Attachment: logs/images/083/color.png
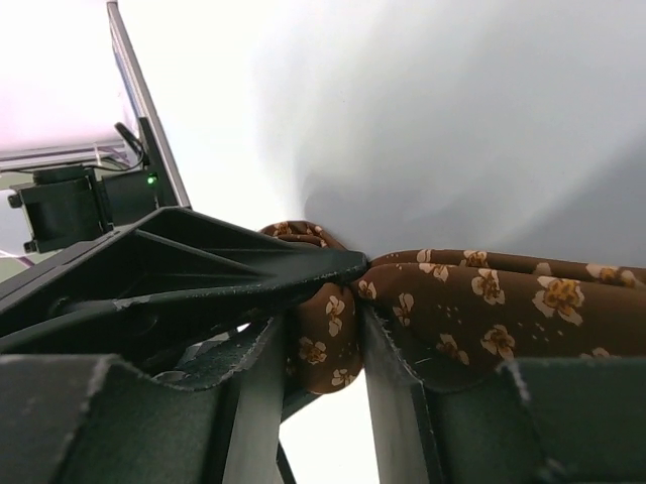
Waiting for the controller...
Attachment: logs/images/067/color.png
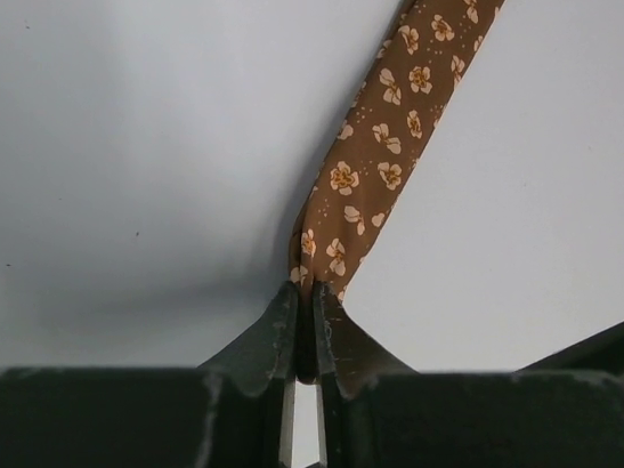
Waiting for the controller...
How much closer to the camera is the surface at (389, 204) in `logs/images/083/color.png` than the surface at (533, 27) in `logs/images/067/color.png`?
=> 5.7 cm.
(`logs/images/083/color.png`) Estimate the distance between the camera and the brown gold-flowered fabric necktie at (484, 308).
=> 9.1 cm.
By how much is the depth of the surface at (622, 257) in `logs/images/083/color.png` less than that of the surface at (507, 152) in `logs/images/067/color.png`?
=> 11.8 cm.
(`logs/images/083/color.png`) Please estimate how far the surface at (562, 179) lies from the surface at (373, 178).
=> 6.7 cm.
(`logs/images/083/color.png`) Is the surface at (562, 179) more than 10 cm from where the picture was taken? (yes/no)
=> No.
